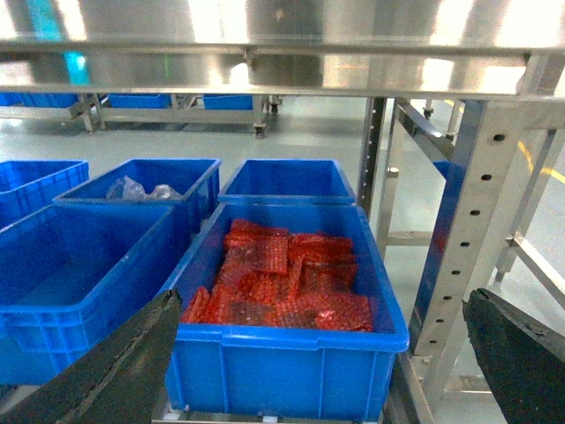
Q: how far between pixel (x=551, y=280) and the perforated upright post @ (x=468, y=239)
Tell me briefly.
A: Looks like 30.2in.
Q: how far between pixel (x=484, y=177) and pixel (x=93, y=336)
Tell me briefly.
A: Looks like 23.3in.
Q: how far between pixel (x=366, y=140) and pixel (x=371, y=122)
Tell me briefly.
A: Looks like 2.3in.
Q: how far between pixel (x=517, y=192) and pixel (x=237, y=177)
Tell me briefly.
A: Looks like 30.9in.
